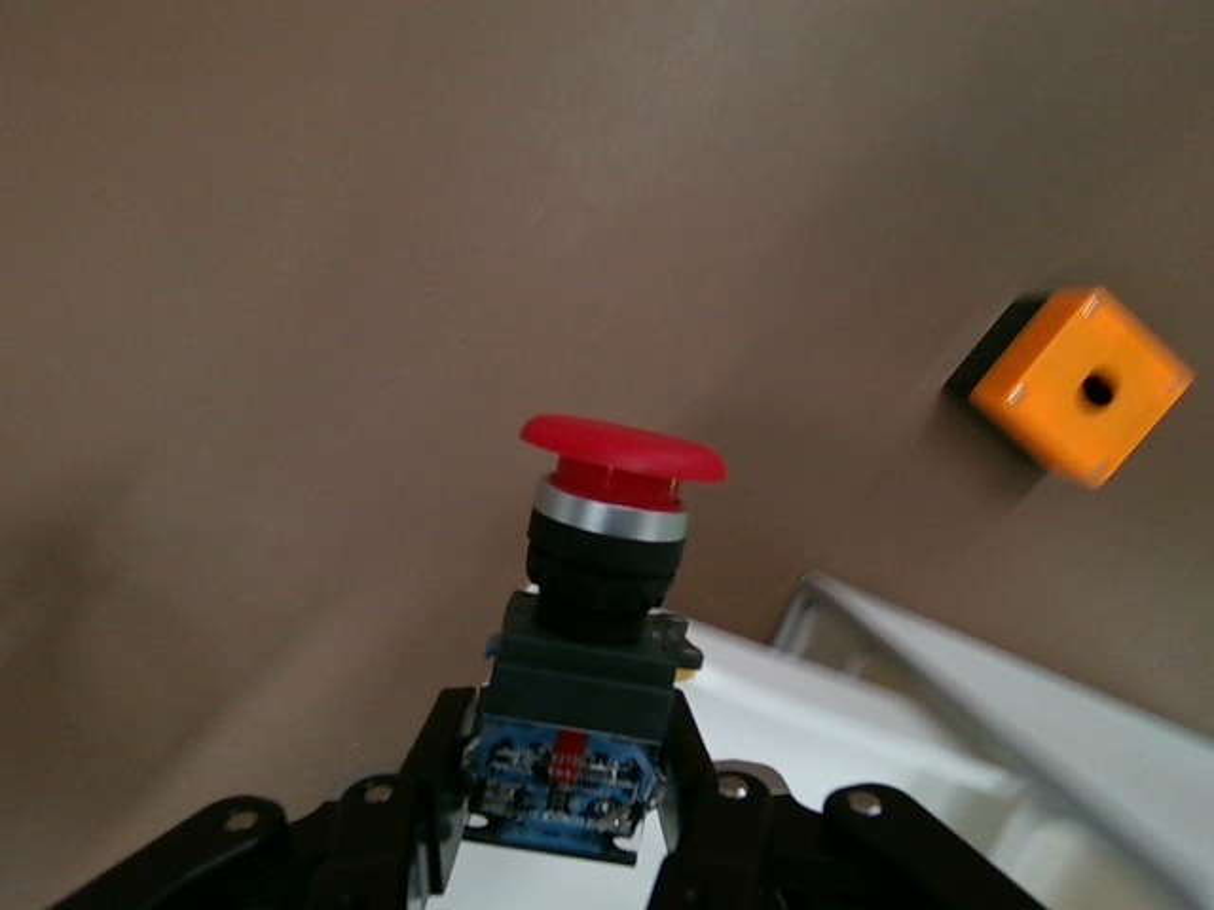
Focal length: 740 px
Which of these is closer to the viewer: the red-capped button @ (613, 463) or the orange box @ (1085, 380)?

the red-capped button

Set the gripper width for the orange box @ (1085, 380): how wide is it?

3.8 in

